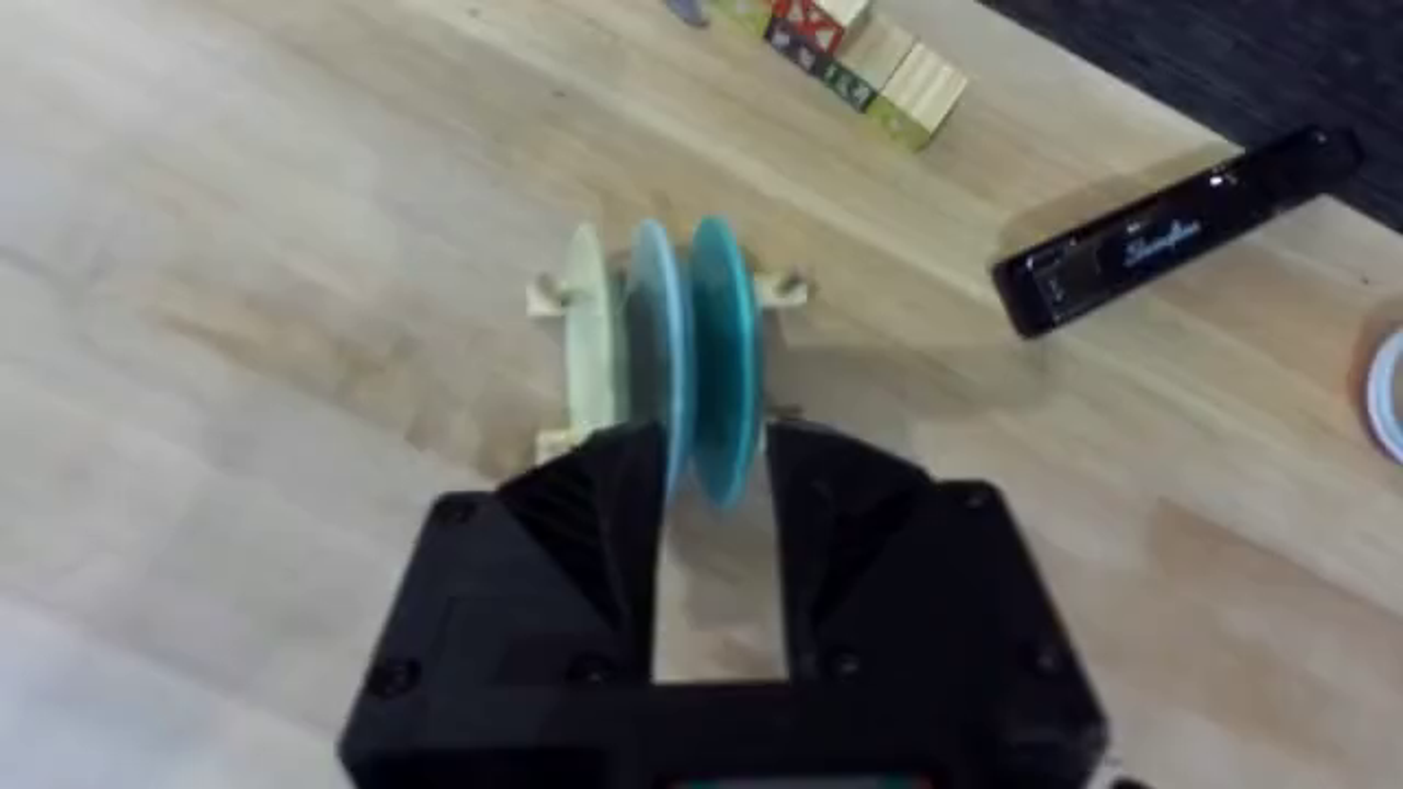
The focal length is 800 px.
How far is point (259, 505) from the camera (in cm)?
36.0
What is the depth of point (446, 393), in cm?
36.8
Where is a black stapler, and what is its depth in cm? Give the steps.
Pixel: (1176, 231)
Opposite edges: (1005, 305), (1359, 147)
Size in the image = sqrt((1359 - 1005)**2 + (305 - 147)**2) = 388 px
True size ~ 17.9 cm
Depth = focal length * true size / size in the image = 800 * 17.9 / 388 = 36.9 cm
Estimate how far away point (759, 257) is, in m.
0.382
